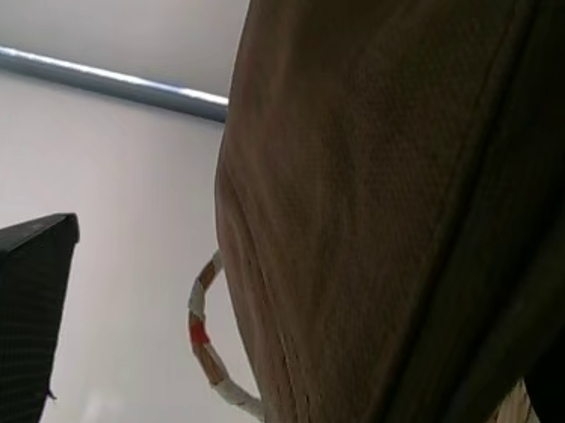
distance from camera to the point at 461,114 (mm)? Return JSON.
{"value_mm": 60}
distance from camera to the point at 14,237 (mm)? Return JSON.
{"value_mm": 80}
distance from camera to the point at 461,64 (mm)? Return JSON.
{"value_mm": 62}
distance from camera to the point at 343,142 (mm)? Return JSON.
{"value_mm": 84}
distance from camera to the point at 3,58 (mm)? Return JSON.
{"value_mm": 886}
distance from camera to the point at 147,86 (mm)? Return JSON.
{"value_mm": 908}
